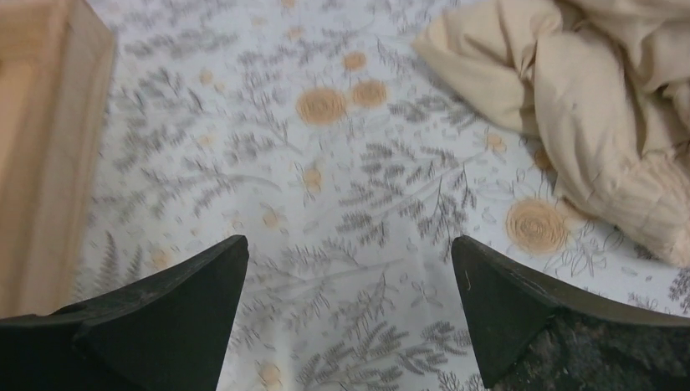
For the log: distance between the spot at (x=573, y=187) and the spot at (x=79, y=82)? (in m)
0.359 metres
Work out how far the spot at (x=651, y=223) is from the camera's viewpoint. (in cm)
18.6 centimetres
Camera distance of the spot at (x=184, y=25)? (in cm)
34.6 centimetres
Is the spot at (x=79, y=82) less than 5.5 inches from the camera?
no
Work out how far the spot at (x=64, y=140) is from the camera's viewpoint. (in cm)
25.2 centimetres
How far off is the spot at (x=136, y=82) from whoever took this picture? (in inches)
12.4 inches
